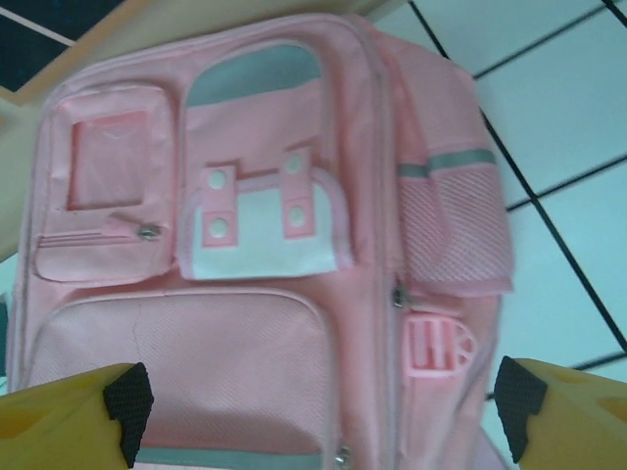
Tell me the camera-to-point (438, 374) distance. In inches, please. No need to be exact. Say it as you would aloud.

eight inches

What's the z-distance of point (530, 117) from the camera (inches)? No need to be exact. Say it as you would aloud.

ten inches

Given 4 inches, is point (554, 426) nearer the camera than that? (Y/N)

Y

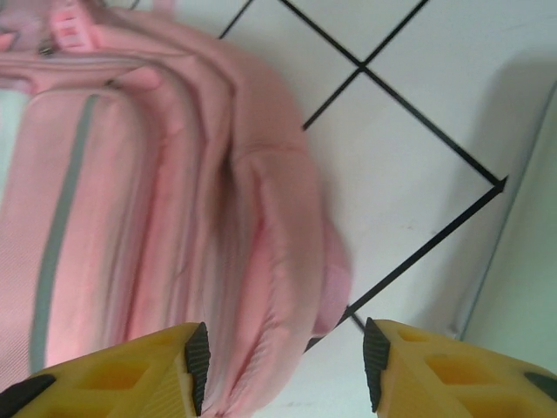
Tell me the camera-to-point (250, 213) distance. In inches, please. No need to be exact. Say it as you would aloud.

six inches

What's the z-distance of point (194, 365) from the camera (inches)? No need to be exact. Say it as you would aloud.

three inches

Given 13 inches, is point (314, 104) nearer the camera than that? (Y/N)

Y

